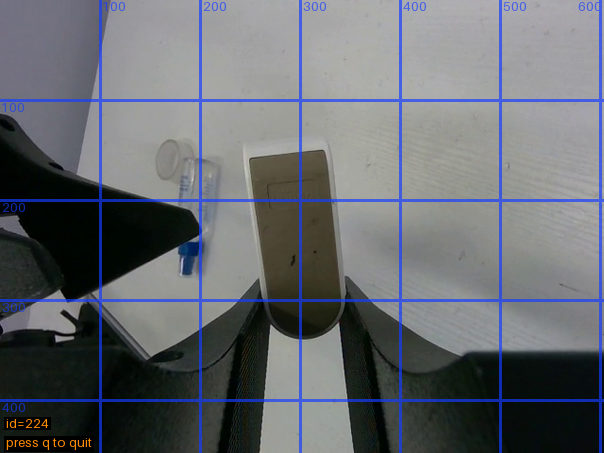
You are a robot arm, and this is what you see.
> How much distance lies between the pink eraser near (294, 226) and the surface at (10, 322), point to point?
803mm.
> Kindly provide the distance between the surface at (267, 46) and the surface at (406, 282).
271mm.
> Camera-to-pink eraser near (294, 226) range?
114mm.
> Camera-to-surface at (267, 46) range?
373mm.
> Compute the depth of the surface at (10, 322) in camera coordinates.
677mm.
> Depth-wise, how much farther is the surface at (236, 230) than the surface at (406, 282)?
112mm.
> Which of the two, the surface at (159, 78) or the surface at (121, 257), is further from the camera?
The surface at (159, 78).
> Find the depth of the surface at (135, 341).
501mm.
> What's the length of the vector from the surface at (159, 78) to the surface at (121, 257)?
400mm.
